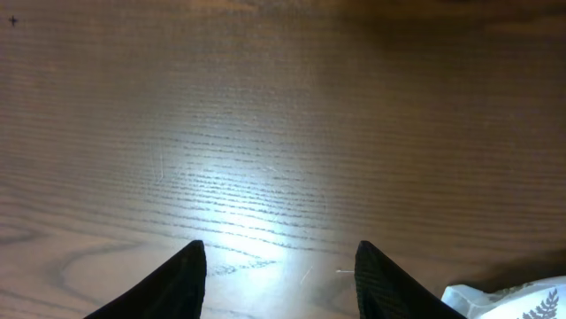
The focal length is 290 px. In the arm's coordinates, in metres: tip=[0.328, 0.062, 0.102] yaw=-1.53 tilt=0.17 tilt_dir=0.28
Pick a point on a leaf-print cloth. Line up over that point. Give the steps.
Leaf-print cloth: at (533, 300)
Where the gripper would land: (287, 165)
Gap right in the picture ≈ 0.176 m
Gap up in the picture ≈ -0.092 m
Picture right, in the arm's axes = (cos(yaw), sin(yaw)) = (cos(-1.53), sin(-1.53)) = (0.041, -0.999)
Picture up, in the arm's axes = (-sin(yaw), cos(yaw)) = (0.999, 0.041)
Move = gap right × picture right + gap up × picture up = 0.176 × (0.041, -0.999) + (-0.092) × (0.999, 0.041) = (-0.085, -0.180) m
Target = tip + move = (0.328, 0.062) + (-0.085, -0.180) = (0.243, -0.118) m
Length of the move = √((-0.085)² + (-0.180)²) = 0.199 m
Lined up to begin with (within 0.02 m)? 0.199 ≥ 0.02, so no
